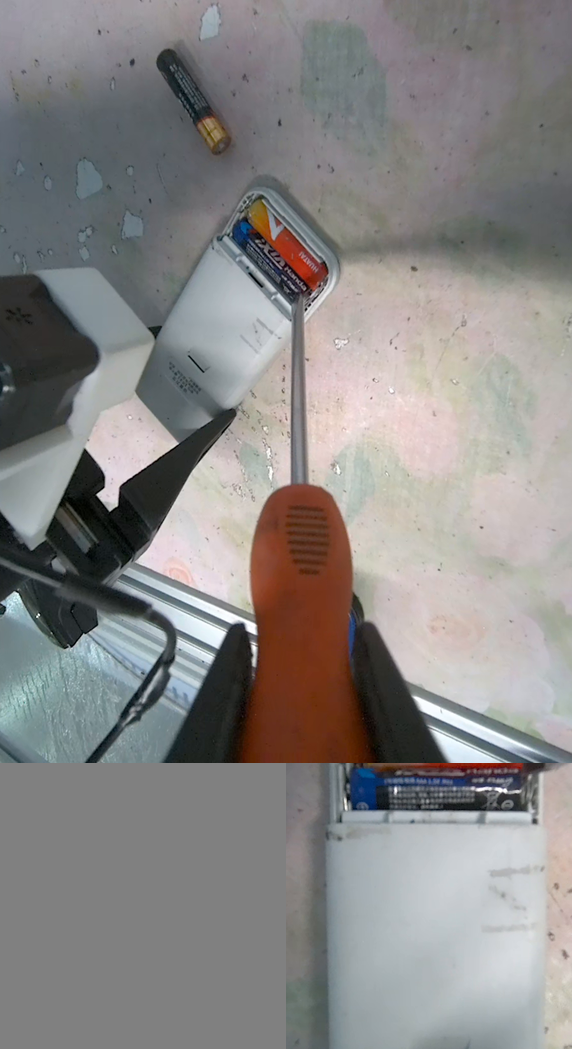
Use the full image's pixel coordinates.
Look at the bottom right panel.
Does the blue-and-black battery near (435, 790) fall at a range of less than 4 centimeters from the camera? No
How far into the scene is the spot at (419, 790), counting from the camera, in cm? Approximately 8.0 centimeters
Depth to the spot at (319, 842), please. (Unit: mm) Approximately 96 millimeters
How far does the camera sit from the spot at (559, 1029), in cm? Approximately 9.9 centimeters
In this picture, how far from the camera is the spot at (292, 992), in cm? Approximately 9.8 centimeters
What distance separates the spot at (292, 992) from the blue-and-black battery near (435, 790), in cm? Approximately 6.5 centimeters
